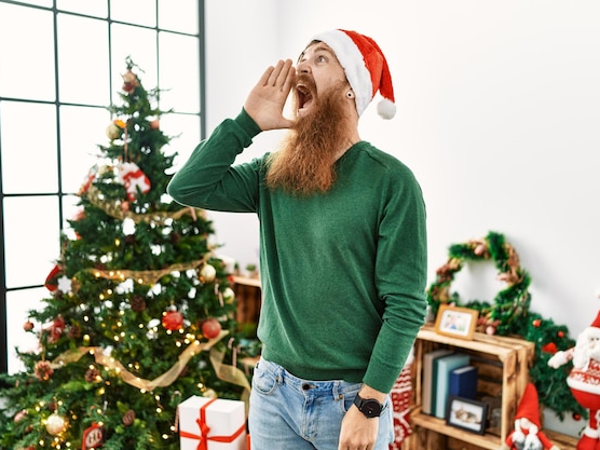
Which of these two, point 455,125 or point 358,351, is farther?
point 455,125

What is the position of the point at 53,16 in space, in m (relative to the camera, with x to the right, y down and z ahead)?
(-1.13, -0.96, 2.76)

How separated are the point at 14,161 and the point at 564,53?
2.35 metres

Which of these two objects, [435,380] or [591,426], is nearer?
[591,426]

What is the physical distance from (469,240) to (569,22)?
3.12 ft

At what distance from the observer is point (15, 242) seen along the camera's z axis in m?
2.67

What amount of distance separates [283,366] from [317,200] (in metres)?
0.37

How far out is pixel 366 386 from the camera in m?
1.21

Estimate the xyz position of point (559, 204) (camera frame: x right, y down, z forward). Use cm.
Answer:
(102, -8, 235)

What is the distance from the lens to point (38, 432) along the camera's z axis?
7.01 feet

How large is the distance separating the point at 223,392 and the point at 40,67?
65.8 inches

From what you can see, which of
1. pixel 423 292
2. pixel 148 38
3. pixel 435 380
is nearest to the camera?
pixel 423 292

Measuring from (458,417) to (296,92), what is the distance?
1.67m

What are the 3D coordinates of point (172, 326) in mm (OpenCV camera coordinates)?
(-475, 377, 2227)

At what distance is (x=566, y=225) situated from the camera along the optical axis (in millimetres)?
2338

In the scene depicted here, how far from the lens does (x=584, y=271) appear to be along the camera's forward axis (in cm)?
229

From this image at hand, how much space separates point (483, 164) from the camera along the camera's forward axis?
2571 mm

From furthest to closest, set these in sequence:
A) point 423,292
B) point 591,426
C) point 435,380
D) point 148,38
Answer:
1. point 148,38
2. point 435,380
3. point 591,426
4. point 423,292

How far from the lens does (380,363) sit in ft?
3.90

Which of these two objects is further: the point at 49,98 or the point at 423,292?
the point at 49,98

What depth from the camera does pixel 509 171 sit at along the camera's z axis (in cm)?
249

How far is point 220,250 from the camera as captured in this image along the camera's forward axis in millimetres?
3297

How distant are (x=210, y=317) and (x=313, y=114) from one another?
4.07ft
